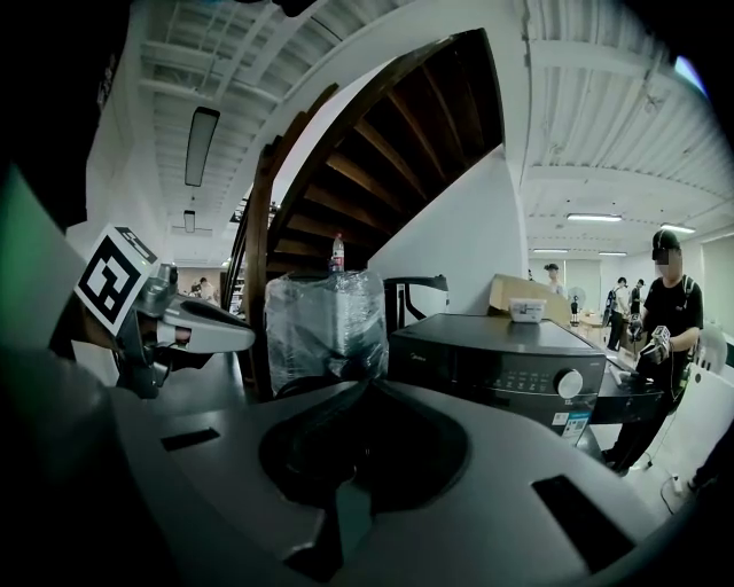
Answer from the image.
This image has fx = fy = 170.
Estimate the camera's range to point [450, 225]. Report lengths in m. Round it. 1.66
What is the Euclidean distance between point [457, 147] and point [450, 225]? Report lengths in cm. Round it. 77
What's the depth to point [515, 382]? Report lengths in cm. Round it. 30
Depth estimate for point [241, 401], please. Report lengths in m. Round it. 1.15
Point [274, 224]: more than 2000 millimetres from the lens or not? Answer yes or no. no
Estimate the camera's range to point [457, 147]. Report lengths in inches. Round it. 47
